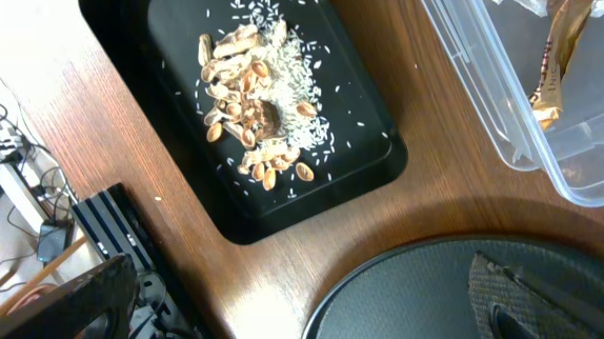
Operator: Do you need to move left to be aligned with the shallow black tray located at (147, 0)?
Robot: yes
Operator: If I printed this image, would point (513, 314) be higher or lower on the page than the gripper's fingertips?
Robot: lower
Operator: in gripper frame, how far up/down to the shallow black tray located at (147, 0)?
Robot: 5.8 centimeters up
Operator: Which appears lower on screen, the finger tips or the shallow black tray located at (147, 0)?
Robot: the finger tips
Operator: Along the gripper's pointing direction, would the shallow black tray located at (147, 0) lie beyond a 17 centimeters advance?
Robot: yes
